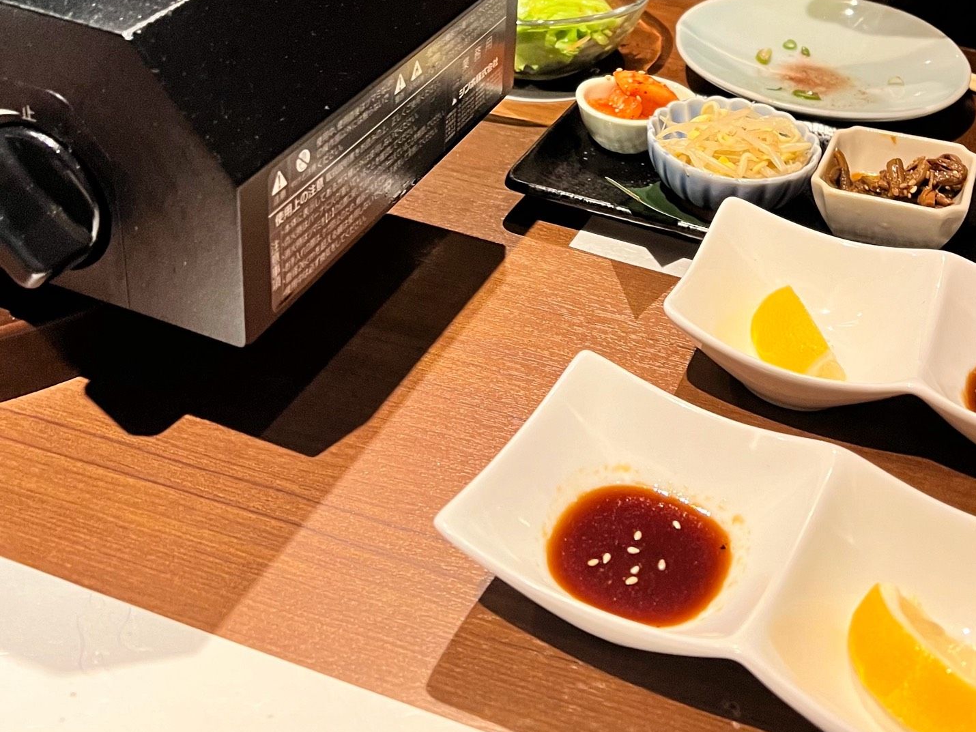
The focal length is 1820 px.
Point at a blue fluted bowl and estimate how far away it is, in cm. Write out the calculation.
Position in the image: (715, 183)
Edge pixels: (650, 147), (811, 177)
Apparent size = sqrt((811 - 650)**2 + (177 - 147)**2) = 164 px
True size ~ 6.1 cm
Depth = focal length * true size / apparent size = 1820 * 6.1 / 164 = 67.7 cm
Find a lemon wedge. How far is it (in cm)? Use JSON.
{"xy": [935, 675], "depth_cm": 50.3}
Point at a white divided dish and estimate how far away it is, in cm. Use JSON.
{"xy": [938, 340], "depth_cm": 60.7}
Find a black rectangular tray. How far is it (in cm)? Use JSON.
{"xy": [598, 196], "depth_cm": 67.8}
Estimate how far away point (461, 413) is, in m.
0.581
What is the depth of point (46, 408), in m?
0.563
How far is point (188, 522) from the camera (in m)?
0.536
